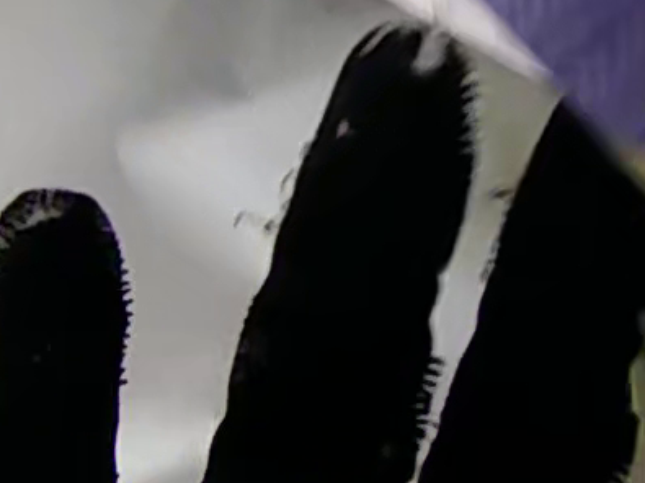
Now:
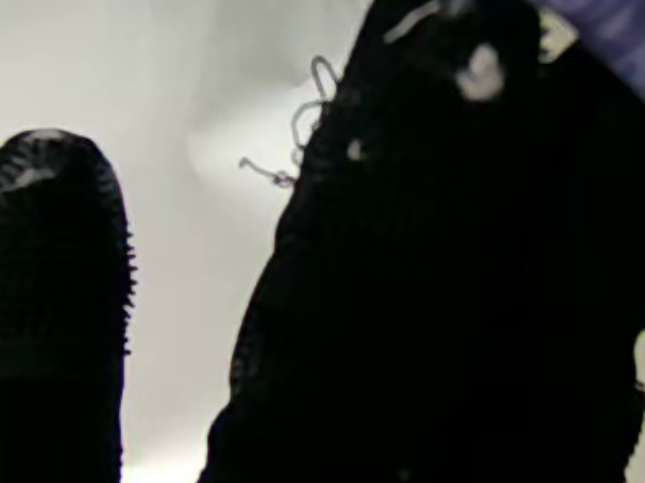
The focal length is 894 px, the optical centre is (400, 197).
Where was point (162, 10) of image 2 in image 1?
[126, 4]
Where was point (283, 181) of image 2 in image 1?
[209, 192]
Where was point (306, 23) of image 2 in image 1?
[260, 45]
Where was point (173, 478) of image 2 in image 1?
hidden
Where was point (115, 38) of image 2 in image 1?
[76, 21]
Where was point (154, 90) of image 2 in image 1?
[103, 79]
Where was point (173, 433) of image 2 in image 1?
hidden
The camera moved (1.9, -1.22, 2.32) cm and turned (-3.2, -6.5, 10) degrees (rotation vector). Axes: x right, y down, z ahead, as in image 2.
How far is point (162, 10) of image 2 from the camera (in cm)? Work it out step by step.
Same point in image 1: (126, 4)
Lens distortion: small
With the camera's turn undone = (126, 4) rotated by (3.2, 6.5, -10) degrees = (198, -1)
Disparity in x = 198 − 162 = 36 px
Pixels from centre = 198 − 400 = -202 px
Depth = (focal length × move right − pixels from centre × move ahead) / disparity = (894 × 1.9 − (-202) × 2.32) / 36 = (1698.6 − (-468.64)) / 36 = 2167.24 / 36 = 60.2 cm
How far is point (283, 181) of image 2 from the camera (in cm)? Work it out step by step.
Same point in image 1: (209, 192)
Lens distortion: small
With the camera's turn undone = (209, 192) rotated by (3.2, 6.5, -10) degrees = (310, 167)
Disparity in x = 310 − 283 = 27 px
Pixels from centre = 310 − 400 = -90 px
Depth = (focal length × move right − pixels from centre × move ahead) / disparity = (894 × 1.9 − (-90) × 2.32) / 27 = (1698.6 − (-208.8)) / 27 = 1907.4 / 27 = 70.6 cm
